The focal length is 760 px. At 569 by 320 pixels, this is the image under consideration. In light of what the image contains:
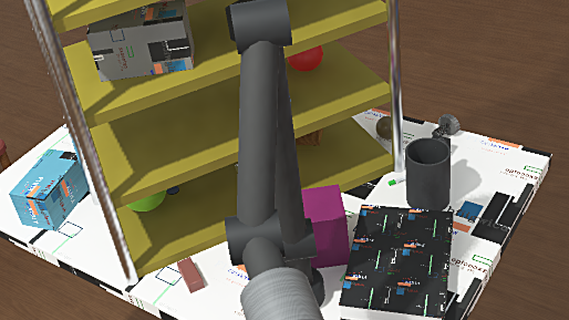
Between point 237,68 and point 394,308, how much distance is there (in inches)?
15.27

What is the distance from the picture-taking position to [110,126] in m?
1.211

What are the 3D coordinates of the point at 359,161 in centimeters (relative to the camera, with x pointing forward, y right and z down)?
(130.2, 12.7, 0.1)

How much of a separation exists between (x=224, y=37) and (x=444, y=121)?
0.455 m

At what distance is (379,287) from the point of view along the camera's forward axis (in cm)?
106.6

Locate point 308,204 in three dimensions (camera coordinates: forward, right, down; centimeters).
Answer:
(111.5, 3.4, 6.4)

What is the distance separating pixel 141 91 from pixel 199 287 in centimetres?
31.5

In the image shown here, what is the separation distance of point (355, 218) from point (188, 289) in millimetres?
288

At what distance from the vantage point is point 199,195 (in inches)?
50.32

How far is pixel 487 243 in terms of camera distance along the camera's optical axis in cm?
115.1

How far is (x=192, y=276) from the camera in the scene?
44.65 inches

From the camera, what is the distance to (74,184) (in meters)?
1.306

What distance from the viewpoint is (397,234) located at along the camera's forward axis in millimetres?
1140

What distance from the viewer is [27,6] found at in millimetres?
1067

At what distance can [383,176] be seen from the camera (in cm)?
129.1

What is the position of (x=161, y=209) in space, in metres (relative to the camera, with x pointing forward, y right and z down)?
(1.261, -0.206, 0.083)
